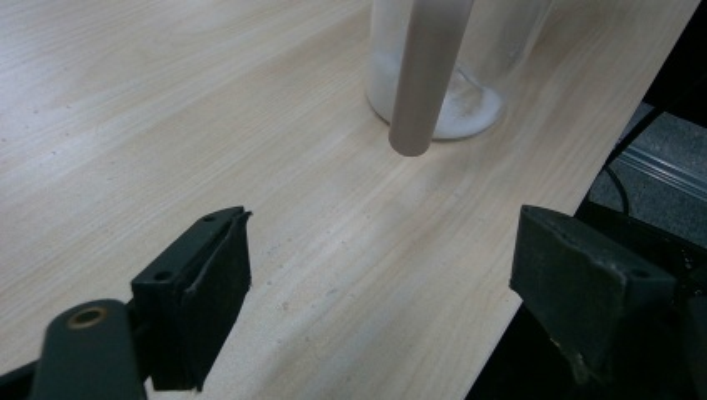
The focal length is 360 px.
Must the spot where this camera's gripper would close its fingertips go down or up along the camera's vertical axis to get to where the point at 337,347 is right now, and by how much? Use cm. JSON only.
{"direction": "down", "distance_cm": 4.5}

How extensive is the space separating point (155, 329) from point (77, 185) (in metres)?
0.138

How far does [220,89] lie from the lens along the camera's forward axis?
0.208 m

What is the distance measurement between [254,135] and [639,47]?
27.7 cm

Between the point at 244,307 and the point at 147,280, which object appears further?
the point at 244,307

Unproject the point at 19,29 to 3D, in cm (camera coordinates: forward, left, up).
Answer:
(23.0, 21.3, 10.9)

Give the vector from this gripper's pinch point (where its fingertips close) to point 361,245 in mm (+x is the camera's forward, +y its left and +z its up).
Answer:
(40, 7, -12)

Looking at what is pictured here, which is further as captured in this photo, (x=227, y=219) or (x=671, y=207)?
(x=671, y=207)

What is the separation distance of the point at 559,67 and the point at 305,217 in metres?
0.200

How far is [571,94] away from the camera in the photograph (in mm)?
222

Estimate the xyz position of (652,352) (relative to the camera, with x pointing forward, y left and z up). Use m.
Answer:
(0.062, -0.051, -0.026)

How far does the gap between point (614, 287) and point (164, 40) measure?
0.875 feet

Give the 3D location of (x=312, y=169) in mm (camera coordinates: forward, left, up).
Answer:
(177, 20, 15)

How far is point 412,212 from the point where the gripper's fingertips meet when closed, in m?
0.054

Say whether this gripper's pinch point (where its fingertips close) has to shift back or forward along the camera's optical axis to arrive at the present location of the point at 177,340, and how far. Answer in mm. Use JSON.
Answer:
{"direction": "back", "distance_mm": 50}

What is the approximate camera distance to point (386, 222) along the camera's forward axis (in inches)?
6.34

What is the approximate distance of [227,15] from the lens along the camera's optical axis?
254mm

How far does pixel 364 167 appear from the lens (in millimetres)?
179

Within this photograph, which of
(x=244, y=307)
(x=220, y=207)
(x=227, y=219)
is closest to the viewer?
(x=227, y=219)

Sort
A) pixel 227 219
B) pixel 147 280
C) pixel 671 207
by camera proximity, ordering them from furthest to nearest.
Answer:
1. pixel 671 207
2. pixel 227 219
3. pixel 147 280

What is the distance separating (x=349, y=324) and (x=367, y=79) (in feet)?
0.434

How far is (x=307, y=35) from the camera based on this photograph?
245 millimetres

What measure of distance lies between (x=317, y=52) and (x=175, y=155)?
4.44 inches

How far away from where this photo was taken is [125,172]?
0.555ft

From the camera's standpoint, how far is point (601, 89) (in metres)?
0.227

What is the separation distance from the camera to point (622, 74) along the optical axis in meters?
0.238
